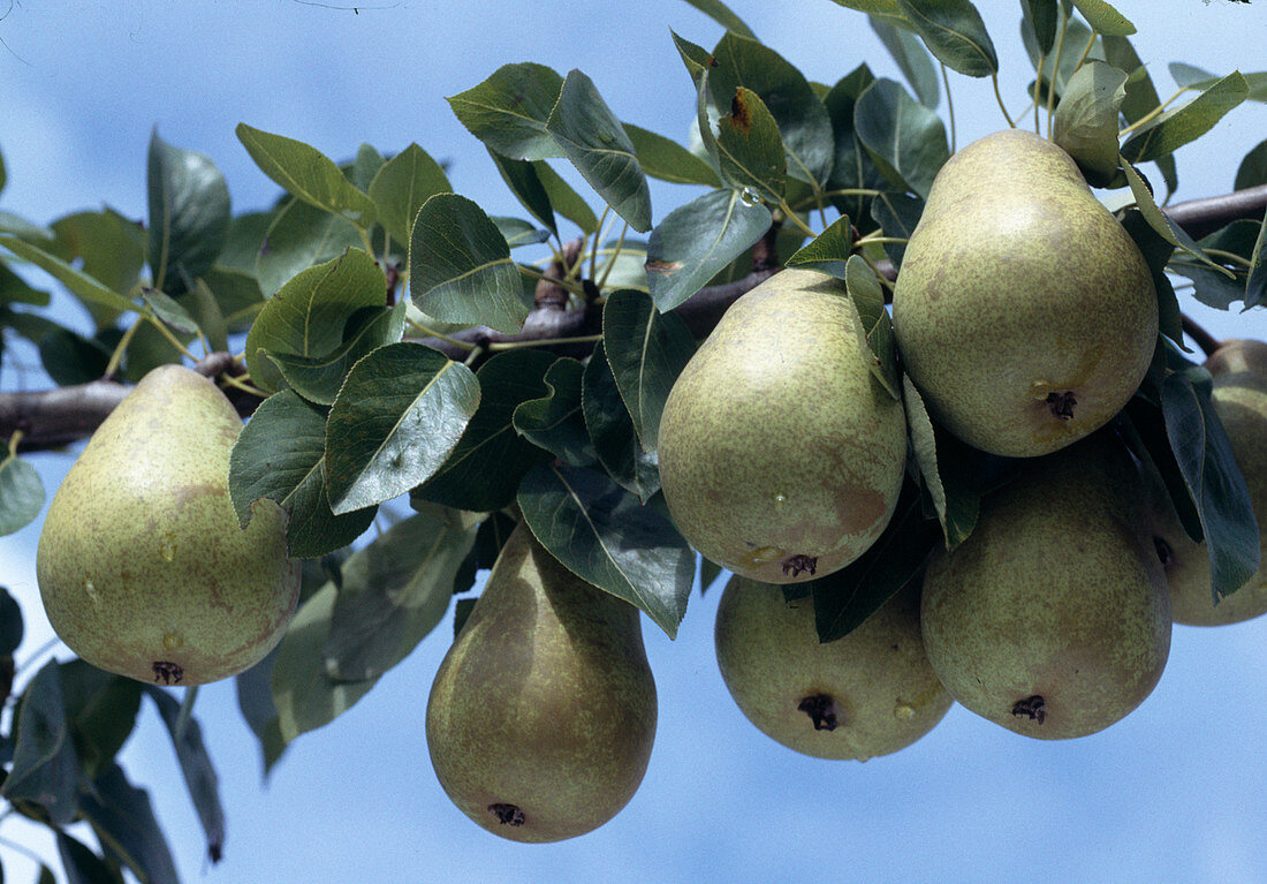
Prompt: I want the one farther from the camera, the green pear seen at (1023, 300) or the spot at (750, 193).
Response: the spot at (750, 193)

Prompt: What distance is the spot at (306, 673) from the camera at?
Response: roughly 24.0 in

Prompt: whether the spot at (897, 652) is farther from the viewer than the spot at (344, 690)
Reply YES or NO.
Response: NO

